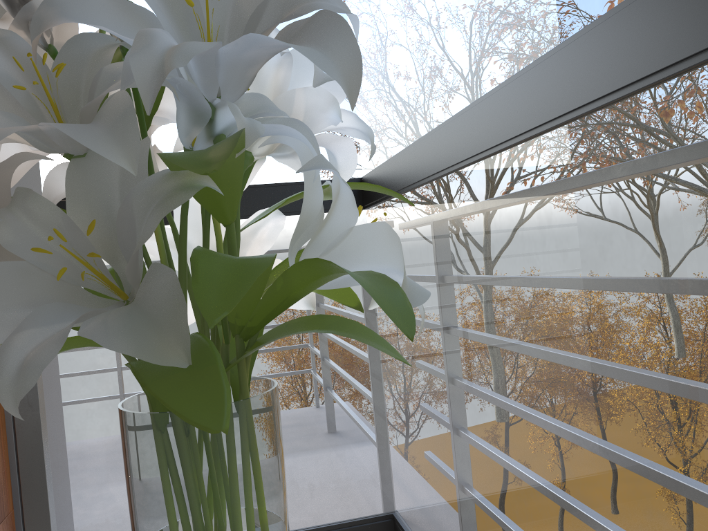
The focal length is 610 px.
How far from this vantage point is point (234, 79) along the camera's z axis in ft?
1.43

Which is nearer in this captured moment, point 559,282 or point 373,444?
point 559,282

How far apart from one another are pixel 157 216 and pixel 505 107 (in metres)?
0.62

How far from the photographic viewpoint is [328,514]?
622 cm

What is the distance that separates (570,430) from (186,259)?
174 inches

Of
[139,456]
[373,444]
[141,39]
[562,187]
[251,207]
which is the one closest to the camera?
[141,39]

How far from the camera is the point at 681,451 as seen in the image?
45.3 meters

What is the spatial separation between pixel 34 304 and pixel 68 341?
152 mm

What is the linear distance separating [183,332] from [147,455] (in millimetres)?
165

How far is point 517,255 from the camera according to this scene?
2.85 metres

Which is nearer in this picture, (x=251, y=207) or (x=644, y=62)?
(x=644, y=62)

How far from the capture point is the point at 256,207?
1714 millimetres

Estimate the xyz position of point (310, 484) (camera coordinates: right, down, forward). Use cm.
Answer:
(-45, 230, 626)

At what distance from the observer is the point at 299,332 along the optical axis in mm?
512

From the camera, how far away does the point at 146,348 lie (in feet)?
1.26

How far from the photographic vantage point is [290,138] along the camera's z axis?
547 mm

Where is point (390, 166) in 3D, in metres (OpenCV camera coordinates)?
(0.09, -0.22, 1.47)

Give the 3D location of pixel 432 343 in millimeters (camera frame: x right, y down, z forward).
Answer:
(424, 453, 3309)

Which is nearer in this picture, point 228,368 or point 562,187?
point 228,368

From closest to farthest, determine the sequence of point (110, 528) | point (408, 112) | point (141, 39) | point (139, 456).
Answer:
1. point (141, 39)
2. point (139, 456)
3. point (110, 528)
4. point (408, 112)

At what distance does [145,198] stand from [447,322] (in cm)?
493

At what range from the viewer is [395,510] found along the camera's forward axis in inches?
195

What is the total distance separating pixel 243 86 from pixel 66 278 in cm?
19
